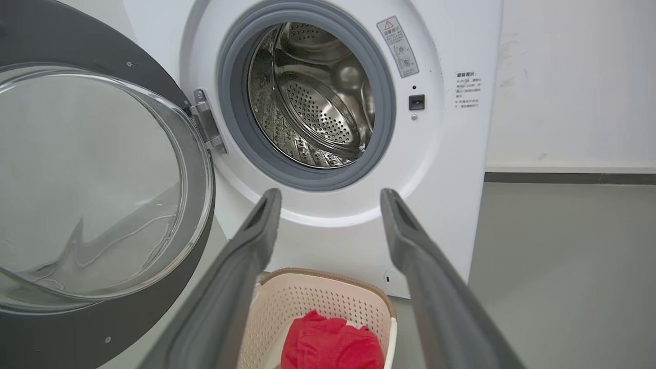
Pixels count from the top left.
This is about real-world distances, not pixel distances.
* **point-to-point distance the point at (517, 312)–the point at (197, 80):** 0.850 meters
* **measured depth of the point at (517, 312):** 0.553 meters
* **the point at (408, 174) distance to camera:** 0.444 meters
* **distance from the point at (484, 54) to the point at (346, 310):** 0.538 meters
* **the point at (346, 310) camera distance:** 0.567 meters
